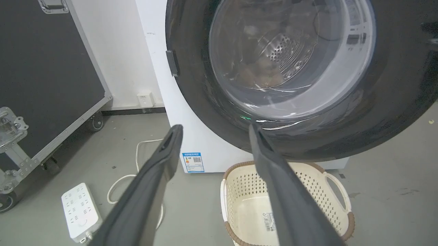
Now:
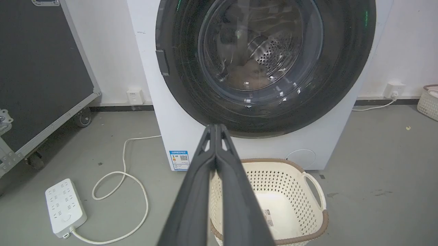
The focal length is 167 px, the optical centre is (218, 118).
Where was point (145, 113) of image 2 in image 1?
[156, 115]
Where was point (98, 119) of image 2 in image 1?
[110, 122]
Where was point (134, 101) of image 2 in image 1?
[145, 104]
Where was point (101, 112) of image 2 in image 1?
[113, 115]
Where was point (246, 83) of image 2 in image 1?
[258, 81]
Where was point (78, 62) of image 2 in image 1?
[89, 68]
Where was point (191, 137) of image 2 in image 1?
[202, 138]
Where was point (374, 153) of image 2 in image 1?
[396, 149]
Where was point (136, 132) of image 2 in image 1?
[148, 135]
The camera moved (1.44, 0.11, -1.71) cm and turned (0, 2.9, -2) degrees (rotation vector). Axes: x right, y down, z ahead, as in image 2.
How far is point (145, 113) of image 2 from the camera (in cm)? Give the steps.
In image 1: (156, 115)
Lens distortion: small
With the camera's turn undone = (156, 115) rotated by (0, -2.9, 2) degrees = (146, 113)
Disparity in x = 146 - 145 = 1 px, too small to triangulate
Estimated depth ~ 116.0 cm
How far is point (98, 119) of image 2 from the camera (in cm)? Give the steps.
In image 1: (110, 122)
Lens distortion: small
With the camera's turn undone = (110, 122) rotated by (0, -2.9, 2) degrees = (98, 118)
Disparity in y = 118 - 119 = -1 px, too small to triangulate
Estimated depth ~ 113.5 cm
